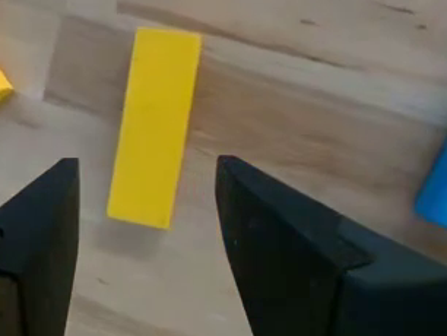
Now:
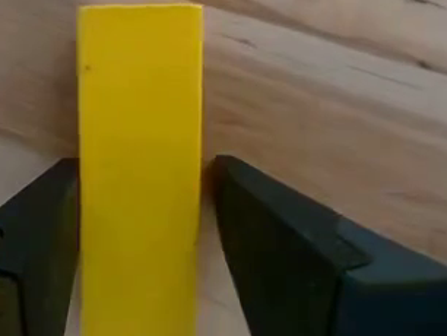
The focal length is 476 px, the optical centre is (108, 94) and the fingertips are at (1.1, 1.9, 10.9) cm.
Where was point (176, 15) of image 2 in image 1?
[183, 39]
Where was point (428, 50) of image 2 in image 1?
[316, 51]
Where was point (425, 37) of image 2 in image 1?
[313, 43]
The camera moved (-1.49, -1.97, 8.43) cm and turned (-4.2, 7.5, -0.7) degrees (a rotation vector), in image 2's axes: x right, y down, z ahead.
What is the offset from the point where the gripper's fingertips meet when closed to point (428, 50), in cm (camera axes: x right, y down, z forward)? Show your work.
In image 1: (316, 51)
Lens distortion: small
Without the rotation = (316, 51) rotated by (4.2, -7.5, 0.7) degrees = (248, 20)
Disparity in x = 248 - 428 = -180 px
Pixels from centre = 248 - 108 = 140 px
Depth = (focal length * move right - pixels from centre * move ahead) / disparity = (476 * (-1.49) - 140 * 8.43) / (-180) = (-709.24 - 1180.2) / (-180) = -1889.44 / (-180) = 10.5 cm
Right of the camera = (x - centre x) * depth / focal length = (428 - 108) * 10.5 / 476 = 7.1 cm
Down from the camera = (y - centre y) * depth / focal length = (50 - 94) * 10.5 / 476 = -1.0 cm
Offset = (right, down, depth) - fingertips = (7.1, -1.0, 10.5) - (1.1, 1.9, 10.9) = (6.0, -2.9, -0.4) cm
Would the fingertips close on that exact spot? no
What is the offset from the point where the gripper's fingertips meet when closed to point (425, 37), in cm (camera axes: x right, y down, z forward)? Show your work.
In image 1: (313, 43)
Lens distortion: small
Without the rotation = (313, 43) rotated by (4.2, -7.5, 0.7) degrees = (245, 13)
Disparity in x = 245 - 425 = -180 px
Pixels from centre = 245 - 108 = 137 px
Depth = (focal length * move right - pixels from centre * move ahead) / disparity = (476 * (-1.49) - 137 * 8.43) / (-180) = (-709.24 - 1154.91) / (-180) = -1864.15 / (-180) = 10.4 cm
Right of the camera ≈ 7.1 cm
Down from the camera ≈ -1.3 cm
Offset = (right, down, depth) - fingertips = (7.1, -1.3, 10.4) - (1.1, 1.9, 10.9) = (6.0, -3.2, -0.5) cm
Would the fingertips close on that exact spot? no
